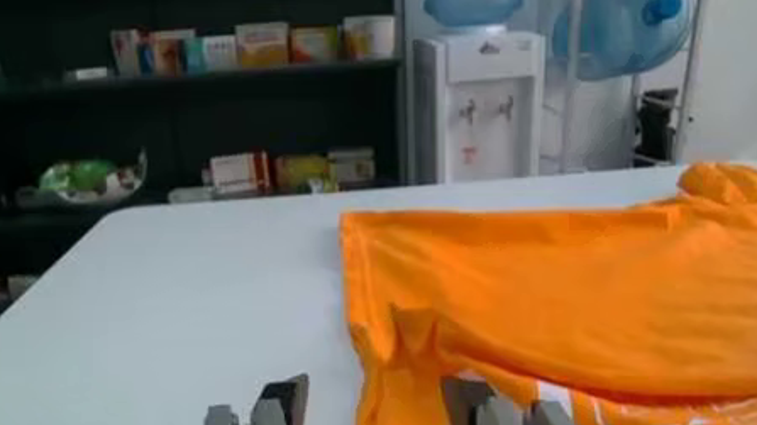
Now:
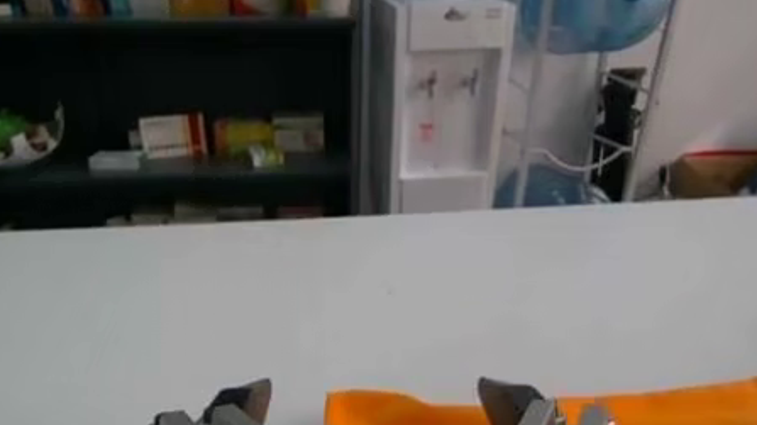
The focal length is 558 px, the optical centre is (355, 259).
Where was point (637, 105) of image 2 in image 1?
[672, 124]
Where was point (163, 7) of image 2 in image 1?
[232, 60]
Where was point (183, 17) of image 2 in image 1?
[249, 67]
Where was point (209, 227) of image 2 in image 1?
[288, 199]
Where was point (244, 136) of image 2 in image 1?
[303, 170]
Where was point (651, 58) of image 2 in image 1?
[680, 77]
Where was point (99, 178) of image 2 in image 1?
hidden
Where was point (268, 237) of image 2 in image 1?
[334, 202]
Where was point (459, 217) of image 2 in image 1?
[485, 184]
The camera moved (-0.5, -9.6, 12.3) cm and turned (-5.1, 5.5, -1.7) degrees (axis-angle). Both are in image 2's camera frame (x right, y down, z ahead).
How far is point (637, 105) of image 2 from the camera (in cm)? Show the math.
Match in image 1: (672, 124)
Lens distortion: small
Corrected for the turn = (672, 124) rotated by (5.1, -5.5, 1.7) degrees = (616, 87)
Parallax in x = 616 - 637 = -21 px
Pixels from centre = 616 - 355 = 261 px
Depth = (focal length × move right - pixels from centre × move ahead) / parallax = (558 × (-0.5) - 261 × 12.3) / (-21) = (-279 - 3210.3) / (-21) = -3489.3 / (-21) = 166.2 cm
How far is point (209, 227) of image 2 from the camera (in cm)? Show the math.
Match in image 1: (288, 199)
Lens distortion: small
Corrected for the turn = (288, 199) rotated by (5.1, -5.5, 1.7) degrees = (234, 144)
Parallax in y = 144 - 227 = -83 px
Pixels from centre = 144 - 259 = -115 px
Depth = (focal length × move down - pixels from centre × move ahead) / parallax = (558 × (-9.6) - (-115) × 12.3) / (-83) = (-5356.8 - (-1414.5)) / (-83) = -3942.3 / (-83) = 47.5 cm
